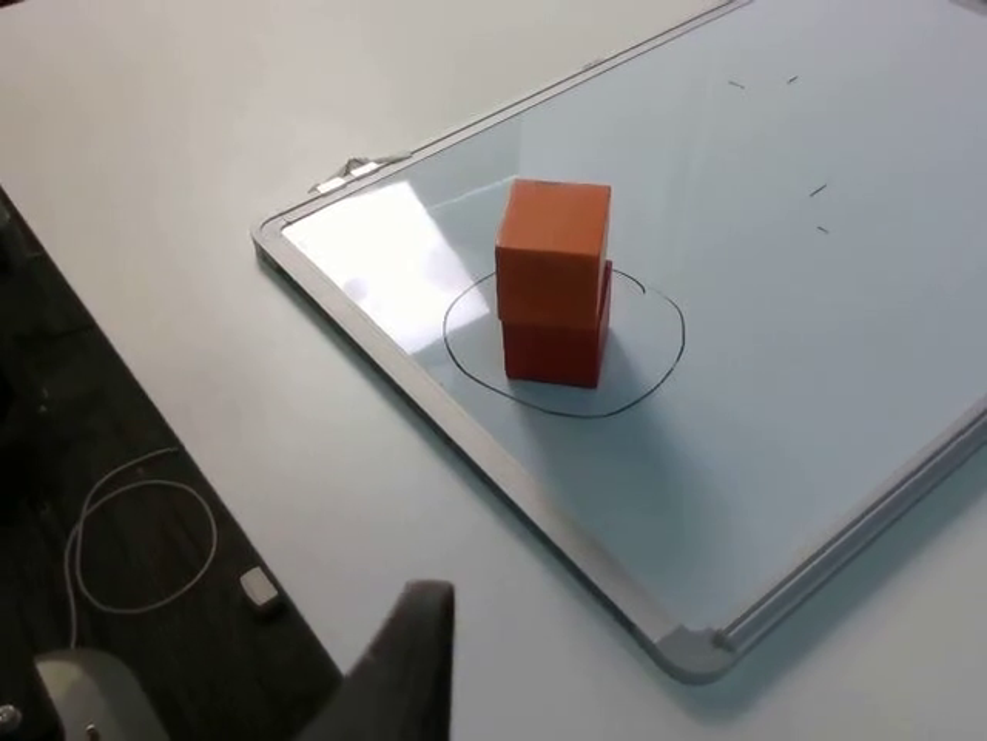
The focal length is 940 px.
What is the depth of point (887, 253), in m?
0.564
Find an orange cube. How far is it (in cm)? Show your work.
Pixel: (552, 244)
Endpoints: (547, 325), (555, 182)
Size in pixels = √((555 − 547)² + (325 − 182)²) = 143 px
Real size ≈ 6.9 cm
Distance = focal length × real size ÷ size in pixels = 940 × 6.9 ÷ 143 = 45.4 cm
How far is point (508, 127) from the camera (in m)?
0.670
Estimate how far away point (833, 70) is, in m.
0.700
